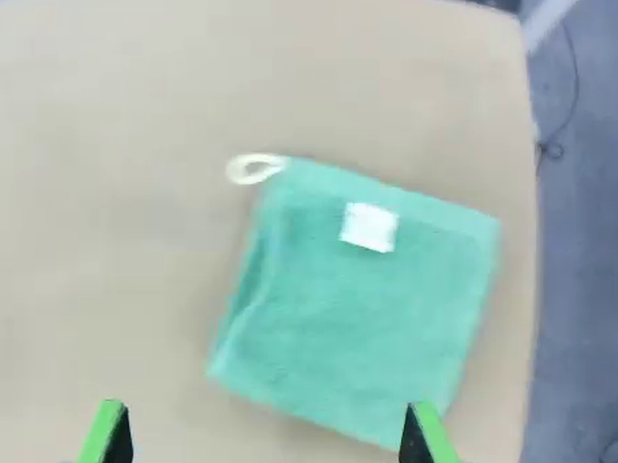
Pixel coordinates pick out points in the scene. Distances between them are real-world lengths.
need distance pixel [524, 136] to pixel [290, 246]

8.7 in

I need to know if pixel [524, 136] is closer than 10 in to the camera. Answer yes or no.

No

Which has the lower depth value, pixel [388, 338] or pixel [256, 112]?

Pixel [388, 338]

